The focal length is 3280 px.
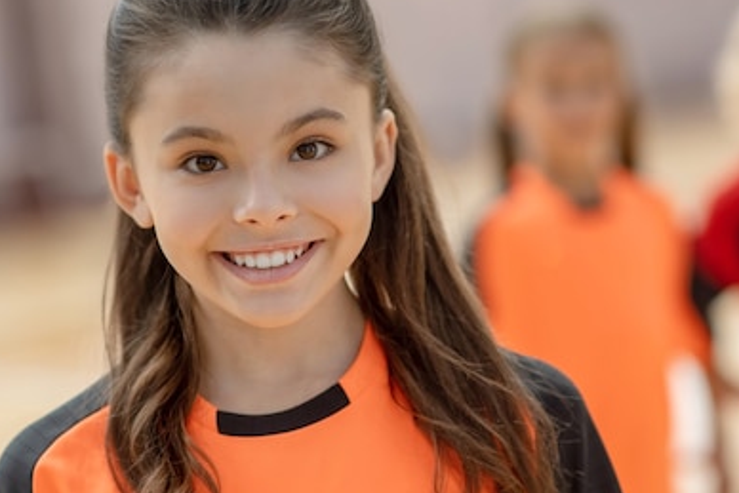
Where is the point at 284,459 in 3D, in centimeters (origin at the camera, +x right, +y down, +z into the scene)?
(-7, 18, 276)

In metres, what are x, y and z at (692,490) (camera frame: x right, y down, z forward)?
(0.83, 0.63, 8.44)

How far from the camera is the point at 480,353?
9.54ft

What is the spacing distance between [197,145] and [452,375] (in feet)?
1.19

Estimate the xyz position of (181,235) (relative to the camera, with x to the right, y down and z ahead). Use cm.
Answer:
(-15, -1, 268)

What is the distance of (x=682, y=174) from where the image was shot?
53.9 ft

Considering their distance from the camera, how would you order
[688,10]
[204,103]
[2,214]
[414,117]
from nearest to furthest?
[204,103]
[414,117]
[2,214]
[688,10]

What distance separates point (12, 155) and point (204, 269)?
53.0 ft

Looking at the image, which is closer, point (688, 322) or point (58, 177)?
point (688, 322)

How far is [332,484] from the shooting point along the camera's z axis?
9.02 ft

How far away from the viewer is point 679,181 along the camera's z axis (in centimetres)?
1604

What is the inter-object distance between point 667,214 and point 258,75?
2929 mm

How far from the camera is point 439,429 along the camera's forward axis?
9.21 ft

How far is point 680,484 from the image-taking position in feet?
27.8

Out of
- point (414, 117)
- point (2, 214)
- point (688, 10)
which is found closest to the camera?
point (414, 117)

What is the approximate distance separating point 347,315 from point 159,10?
15.1 inches

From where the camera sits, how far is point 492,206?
5.43m

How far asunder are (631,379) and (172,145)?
2495 millimetres

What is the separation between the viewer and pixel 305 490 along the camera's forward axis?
2.74 meters

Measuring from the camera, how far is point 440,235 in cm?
301

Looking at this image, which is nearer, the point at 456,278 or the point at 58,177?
the point at 456,278

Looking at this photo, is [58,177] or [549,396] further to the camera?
[58,177]

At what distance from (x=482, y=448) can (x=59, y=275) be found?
12.6 m
